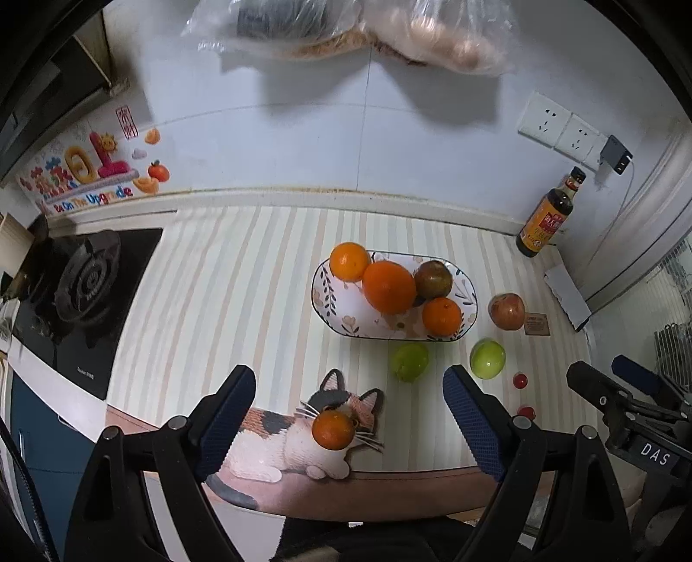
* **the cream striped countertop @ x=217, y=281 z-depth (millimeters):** 432
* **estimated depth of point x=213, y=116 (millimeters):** 333
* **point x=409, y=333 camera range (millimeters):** 387
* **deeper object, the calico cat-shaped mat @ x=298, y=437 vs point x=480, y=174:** point x=480, y=174
